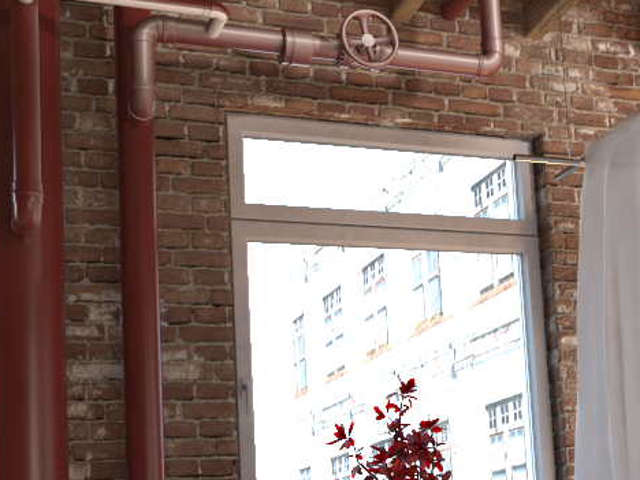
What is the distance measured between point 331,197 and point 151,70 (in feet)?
2.99

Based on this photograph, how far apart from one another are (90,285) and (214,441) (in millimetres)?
667

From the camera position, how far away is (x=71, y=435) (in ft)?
13.3

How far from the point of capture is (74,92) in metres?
4.38

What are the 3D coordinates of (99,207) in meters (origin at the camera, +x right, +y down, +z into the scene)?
(-0.74, -0.10, 4.29)

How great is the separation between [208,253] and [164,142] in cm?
42

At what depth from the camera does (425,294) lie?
4.67 metres

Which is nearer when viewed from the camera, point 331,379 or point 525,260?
point 331,379

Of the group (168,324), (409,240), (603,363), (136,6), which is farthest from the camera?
(409,240)

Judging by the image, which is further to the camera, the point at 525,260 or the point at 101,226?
the point at 525,260

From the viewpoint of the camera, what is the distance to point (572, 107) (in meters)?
4.99

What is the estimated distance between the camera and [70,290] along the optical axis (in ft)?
13.7

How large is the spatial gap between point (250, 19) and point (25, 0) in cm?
99

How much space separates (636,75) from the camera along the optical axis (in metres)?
5.13

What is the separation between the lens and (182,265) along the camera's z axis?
4321mm

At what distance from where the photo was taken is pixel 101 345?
4160 millimetres

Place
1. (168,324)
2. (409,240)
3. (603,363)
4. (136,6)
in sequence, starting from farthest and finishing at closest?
1. (409,240)
2. (168,324)
3. (136,6)
4. (603,363)

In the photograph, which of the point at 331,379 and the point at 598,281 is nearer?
the point at 598,281

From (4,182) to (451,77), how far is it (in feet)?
5.94

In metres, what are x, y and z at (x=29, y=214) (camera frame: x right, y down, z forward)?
(-0.85, -0.07, 3.75)

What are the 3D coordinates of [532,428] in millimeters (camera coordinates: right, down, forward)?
(834, 737, 4654)

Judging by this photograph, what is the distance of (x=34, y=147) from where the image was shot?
3.80 m

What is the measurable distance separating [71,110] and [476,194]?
1.56 m
